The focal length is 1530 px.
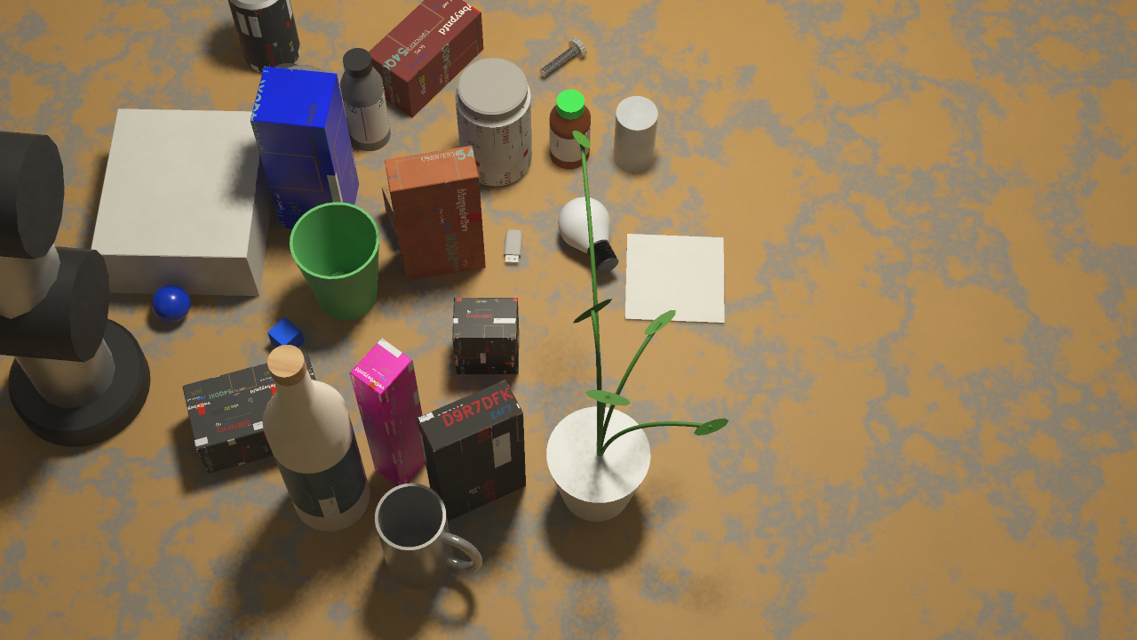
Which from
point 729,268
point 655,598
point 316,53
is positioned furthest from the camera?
point 316,53

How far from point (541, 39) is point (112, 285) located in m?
0.567

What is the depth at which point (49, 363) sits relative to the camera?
1.445 meters

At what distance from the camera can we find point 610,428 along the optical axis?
146.9 cm

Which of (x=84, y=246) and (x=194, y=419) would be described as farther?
(x=84, y=246)

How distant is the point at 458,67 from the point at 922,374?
2.063 feet

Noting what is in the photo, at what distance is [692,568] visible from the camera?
1.497 metres

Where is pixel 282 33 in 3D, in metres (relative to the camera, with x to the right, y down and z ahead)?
(-0.321, -0.322, 1.719)

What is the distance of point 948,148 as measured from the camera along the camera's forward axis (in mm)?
1733

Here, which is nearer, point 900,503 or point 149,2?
point 900,503

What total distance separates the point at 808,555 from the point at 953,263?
379 millimetres

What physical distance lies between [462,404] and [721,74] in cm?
60.2

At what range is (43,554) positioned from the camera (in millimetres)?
1497

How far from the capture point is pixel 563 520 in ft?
4.983

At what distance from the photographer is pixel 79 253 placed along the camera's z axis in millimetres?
1393

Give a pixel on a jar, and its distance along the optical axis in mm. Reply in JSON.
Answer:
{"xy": [496, 119], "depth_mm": 1591}

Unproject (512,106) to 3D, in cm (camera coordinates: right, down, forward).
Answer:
(-5.8, -22.1, 158.6)

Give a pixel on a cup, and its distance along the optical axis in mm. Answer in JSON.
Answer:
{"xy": [338, 252], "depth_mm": 1621}

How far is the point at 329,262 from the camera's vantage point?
5.334ft
